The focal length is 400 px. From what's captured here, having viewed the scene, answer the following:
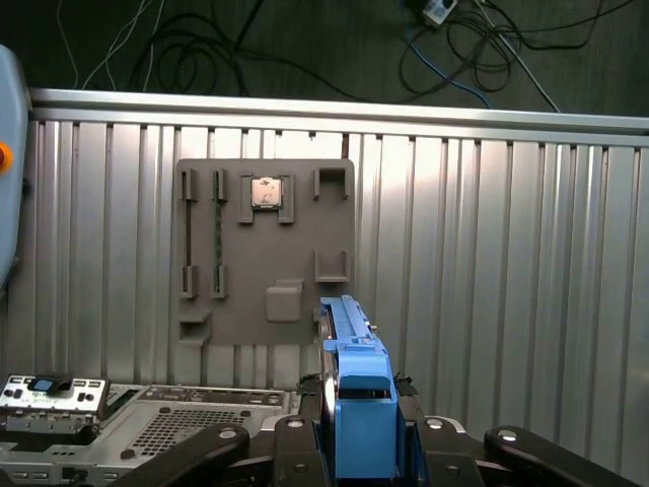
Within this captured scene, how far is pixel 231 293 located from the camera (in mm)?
470

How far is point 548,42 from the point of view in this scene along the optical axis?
130.4cm

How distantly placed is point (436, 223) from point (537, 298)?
0.511ft

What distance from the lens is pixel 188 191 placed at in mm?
441

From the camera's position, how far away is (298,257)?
18.54 inches

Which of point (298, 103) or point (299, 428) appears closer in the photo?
point (299, 428)

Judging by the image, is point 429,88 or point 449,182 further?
point 429,88

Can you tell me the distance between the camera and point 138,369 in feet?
1.57

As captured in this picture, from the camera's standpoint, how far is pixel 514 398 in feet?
1.61

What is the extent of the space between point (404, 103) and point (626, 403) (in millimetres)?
1056

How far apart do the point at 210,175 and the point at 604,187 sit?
0.48 m

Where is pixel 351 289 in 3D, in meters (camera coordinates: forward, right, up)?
(0.476, 0.032, -0.049)

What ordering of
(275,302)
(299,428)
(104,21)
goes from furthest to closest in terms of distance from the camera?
(104,21)
(275,302)
(299,428)

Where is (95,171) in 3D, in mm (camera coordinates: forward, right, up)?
(470, -270, 91)

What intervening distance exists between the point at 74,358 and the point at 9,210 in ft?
0.60

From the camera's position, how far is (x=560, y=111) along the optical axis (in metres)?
1.32

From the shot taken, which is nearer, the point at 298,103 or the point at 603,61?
the point at 298,103

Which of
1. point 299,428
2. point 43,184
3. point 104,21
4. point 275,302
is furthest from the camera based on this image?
point 104,21

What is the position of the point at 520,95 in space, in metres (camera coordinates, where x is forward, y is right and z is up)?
(1.311, 0.647, 0.504)

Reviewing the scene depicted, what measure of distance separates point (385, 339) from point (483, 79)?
1147mm

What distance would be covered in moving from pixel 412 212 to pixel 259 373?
0.27 m

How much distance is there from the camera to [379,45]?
1297 millimetres

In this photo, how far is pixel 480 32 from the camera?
1.30 metres
